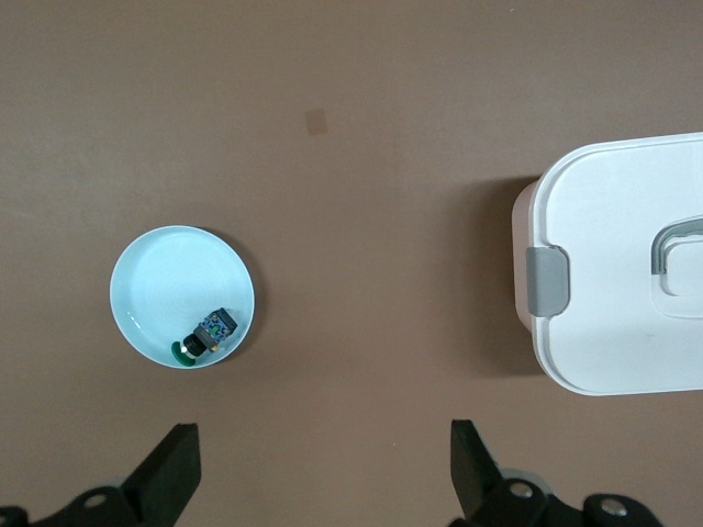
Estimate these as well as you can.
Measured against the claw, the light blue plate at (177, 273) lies left.
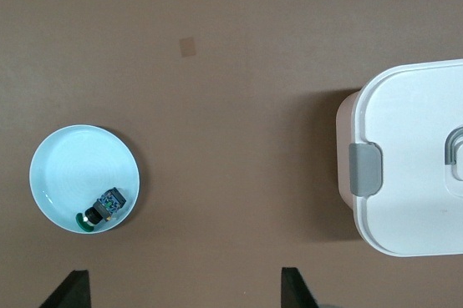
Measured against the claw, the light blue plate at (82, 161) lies left.
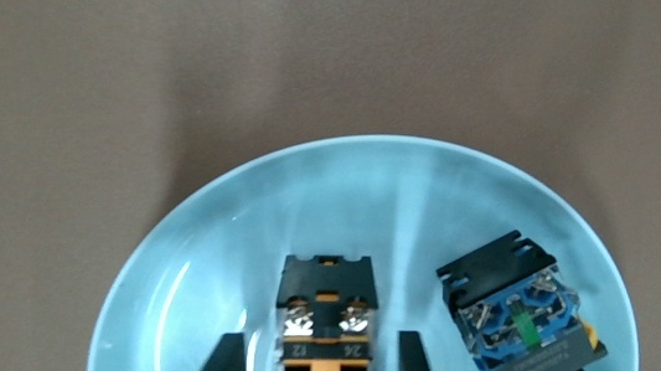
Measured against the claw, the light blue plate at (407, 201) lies right.
